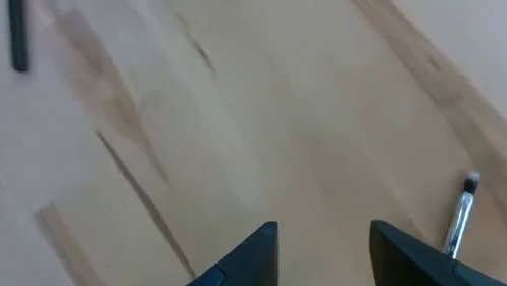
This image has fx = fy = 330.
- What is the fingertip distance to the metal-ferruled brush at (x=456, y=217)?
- The fingertips are 5.8 cm from the metal-ferruled brush at (x=456, y=217).
